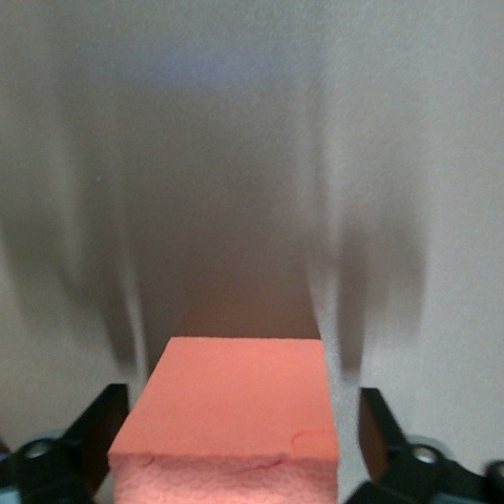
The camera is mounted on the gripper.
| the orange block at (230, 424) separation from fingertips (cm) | 5.6 |
